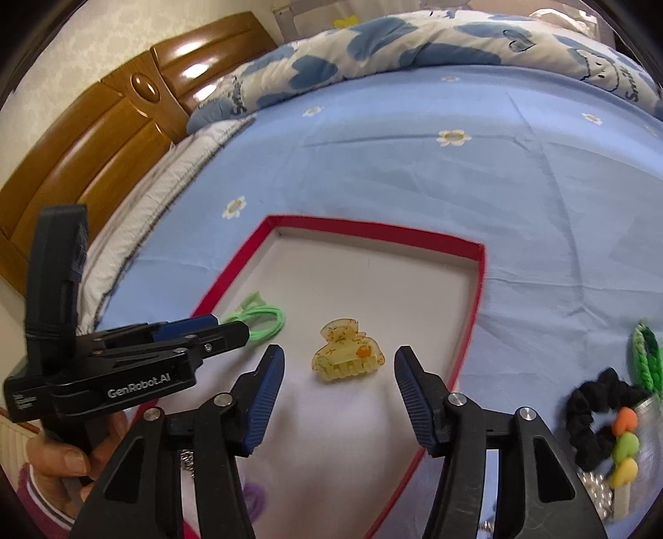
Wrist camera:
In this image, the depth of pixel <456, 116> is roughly 11.3 in.
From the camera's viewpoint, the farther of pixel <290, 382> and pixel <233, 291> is pixel <233, 291>.
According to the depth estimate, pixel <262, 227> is 9.9 in from the camera.
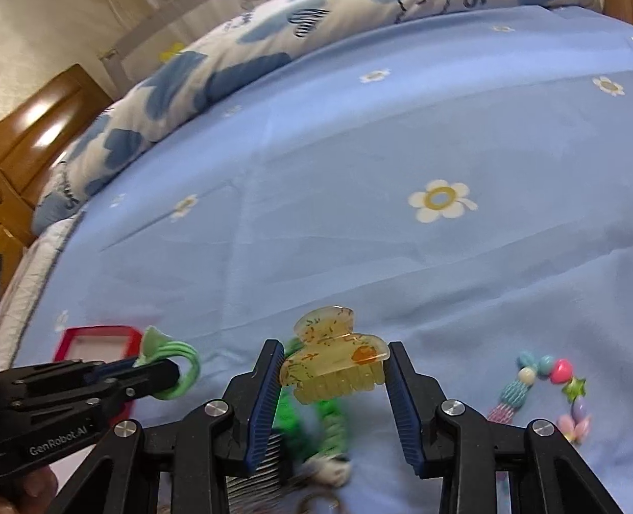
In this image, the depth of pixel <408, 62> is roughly 16.4 in.
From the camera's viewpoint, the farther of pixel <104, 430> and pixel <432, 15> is pixel <432, 15>.
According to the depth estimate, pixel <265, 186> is 13.2 in from the camera.
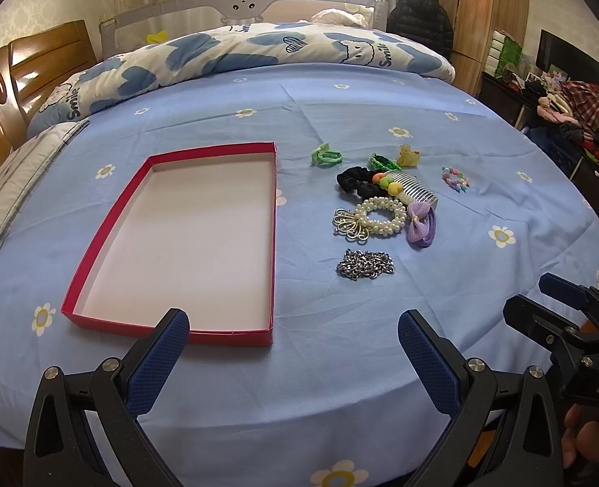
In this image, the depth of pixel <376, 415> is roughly 5.6 in.
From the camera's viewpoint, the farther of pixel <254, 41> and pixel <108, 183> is pixel <254, 41>.
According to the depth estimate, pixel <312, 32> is 30.1 in from the camera.
